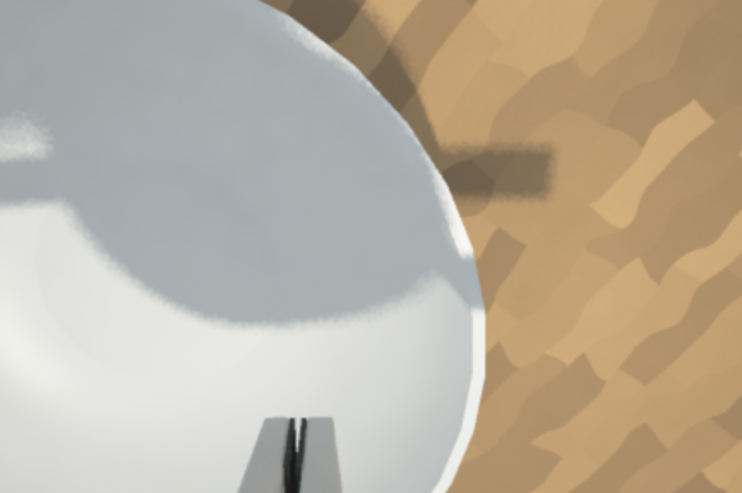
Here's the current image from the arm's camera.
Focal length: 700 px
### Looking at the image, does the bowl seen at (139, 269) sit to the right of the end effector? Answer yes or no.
no

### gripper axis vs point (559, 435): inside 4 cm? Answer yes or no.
no

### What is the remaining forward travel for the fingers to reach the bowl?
9 cm

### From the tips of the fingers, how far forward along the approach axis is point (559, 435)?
10 cm

